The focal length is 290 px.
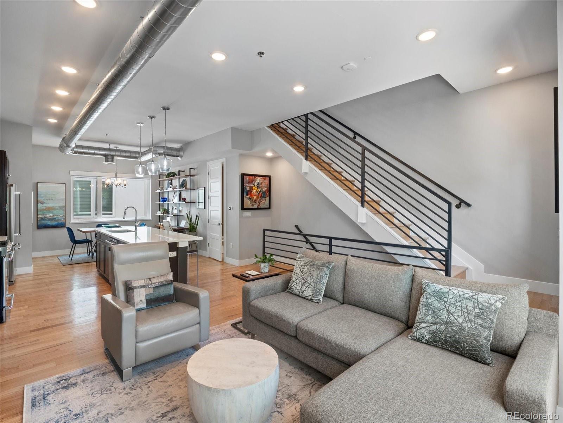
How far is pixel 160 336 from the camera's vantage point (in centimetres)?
244

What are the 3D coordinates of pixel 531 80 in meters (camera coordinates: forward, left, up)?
(3.73, -3.21, 1.68)

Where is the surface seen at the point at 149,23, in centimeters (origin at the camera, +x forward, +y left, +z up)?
(209, 95, 135)

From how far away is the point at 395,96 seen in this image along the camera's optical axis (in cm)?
496

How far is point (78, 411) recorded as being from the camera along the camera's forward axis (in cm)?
197

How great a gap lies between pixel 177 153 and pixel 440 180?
595cm

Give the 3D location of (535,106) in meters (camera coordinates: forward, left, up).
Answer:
(3.71, -3.24, 1.33)

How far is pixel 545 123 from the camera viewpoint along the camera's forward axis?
3.66m

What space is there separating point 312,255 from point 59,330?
2965 millimetres

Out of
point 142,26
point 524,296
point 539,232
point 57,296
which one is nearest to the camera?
point 524,296

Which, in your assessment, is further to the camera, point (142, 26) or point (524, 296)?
point (142, 26)

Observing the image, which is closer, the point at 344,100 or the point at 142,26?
the point at 142,26

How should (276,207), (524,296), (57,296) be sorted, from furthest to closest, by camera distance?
(276,207), (57,296), (524,296)

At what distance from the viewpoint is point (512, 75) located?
3646 mm

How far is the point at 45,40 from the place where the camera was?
2732 millimetres

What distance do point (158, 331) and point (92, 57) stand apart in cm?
288

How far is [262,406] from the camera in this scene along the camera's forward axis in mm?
1653

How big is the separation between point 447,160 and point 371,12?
2921 millimetres

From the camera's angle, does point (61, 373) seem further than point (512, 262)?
No

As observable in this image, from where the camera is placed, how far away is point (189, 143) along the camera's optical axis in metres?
7.33

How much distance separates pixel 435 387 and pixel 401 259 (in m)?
3.08

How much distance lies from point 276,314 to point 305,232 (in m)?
3.93

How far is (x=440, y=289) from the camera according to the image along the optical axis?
2.00 meters
